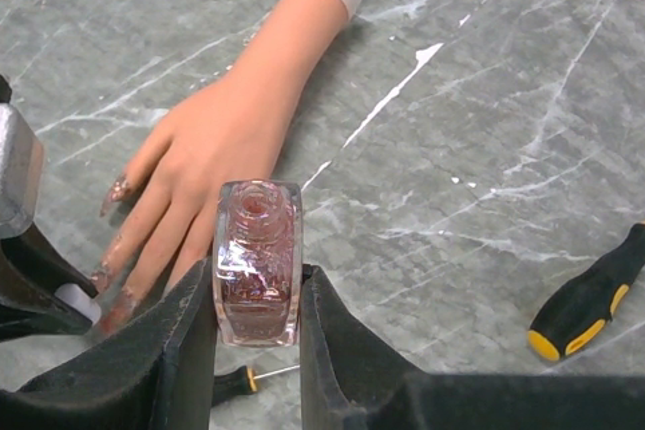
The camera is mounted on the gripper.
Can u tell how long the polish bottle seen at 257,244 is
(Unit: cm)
4.0 cm
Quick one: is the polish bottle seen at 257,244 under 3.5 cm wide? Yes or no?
yes
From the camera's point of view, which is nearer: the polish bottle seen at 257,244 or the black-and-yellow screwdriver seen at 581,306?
the polish bottle
